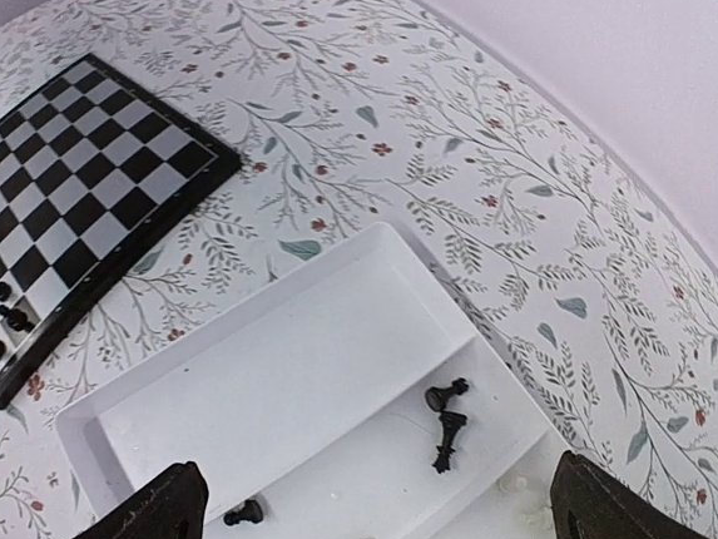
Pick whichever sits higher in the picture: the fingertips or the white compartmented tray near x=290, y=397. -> The white compartmented tray near x=290, y=397.
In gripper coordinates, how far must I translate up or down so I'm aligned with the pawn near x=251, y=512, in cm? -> 13.7 centimeters down.
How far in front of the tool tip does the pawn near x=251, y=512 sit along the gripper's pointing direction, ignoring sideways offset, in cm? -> About 7.6 centimeters.
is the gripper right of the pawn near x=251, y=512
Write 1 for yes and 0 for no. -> 1
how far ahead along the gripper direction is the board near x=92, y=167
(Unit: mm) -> About 257 millimeters.
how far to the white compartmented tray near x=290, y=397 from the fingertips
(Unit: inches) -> About 7.2 inches.
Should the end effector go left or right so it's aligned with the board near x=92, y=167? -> Left.
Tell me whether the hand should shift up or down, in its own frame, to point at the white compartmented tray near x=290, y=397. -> Down.
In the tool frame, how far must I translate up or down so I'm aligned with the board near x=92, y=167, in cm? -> 3.6 centimeters up.
